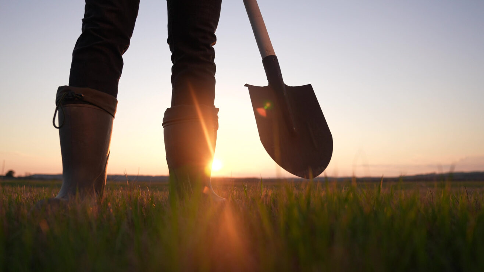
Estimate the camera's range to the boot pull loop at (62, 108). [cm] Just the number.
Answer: 99.5
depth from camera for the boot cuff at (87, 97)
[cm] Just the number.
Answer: 100.2
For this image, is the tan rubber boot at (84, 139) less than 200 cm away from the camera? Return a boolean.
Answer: true
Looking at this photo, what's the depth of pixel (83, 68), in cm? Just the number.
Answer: 101.2
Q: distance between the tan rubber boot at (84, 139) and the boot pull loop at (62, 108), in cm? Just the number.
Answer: 10.2
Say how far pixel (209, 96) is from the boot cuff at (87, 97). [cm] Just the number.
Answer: 35.0
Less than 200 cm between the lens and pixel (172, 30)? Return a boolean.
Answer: true
